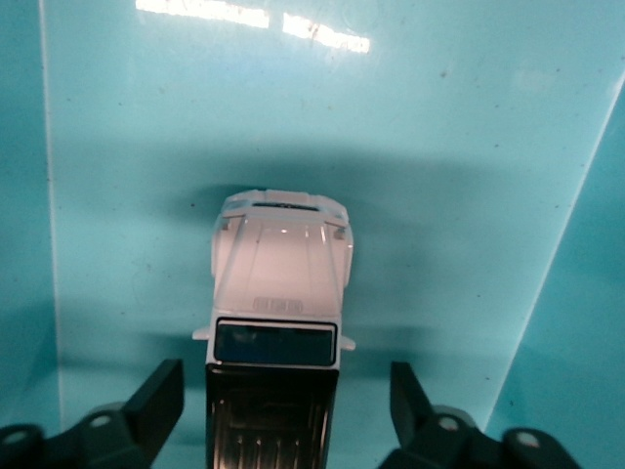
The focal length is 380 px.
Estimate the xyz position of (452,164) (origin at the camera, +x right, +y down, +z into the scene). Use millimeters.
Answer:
(57, -29, 155)

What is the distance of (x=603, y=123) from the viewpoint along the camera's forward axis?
154 mm

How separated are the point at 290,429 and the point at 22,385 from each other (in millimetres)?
112

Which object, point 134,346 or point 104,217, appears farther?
point 134,346

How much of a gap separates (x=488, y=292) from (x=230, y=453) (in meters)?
0.130

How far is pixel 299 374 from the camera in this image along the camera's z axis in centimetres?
12.1

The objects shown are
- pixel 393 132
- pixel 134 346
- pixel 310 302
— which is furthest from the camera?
pixel 134 346

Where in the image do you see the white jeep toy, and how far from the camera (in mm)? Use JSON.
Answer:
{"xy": [281, 275], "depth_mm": 126}

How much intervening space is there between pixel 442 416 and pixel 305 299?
5.5cm

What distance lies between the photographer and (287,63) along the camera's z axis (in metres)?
0.139

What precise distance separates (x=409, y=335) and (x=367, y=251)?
4.9 cm

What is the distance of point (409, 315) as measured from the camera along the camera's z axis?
0.177 meters

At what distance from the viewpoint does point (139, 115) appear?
0.141 metres

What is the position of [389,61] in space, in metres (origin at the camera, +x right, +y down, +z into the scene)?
(0.028, -0.066, 0.141)

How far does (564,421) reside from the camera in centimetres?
15.7

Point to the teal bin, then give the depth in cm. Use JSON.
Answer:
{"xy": [469, 195], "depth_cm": 16.0}

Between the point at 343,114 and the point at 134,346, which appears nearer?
the point at 343,114

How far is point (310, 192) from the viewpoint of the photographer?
0.155 m

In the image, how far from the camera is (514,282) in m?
0.176
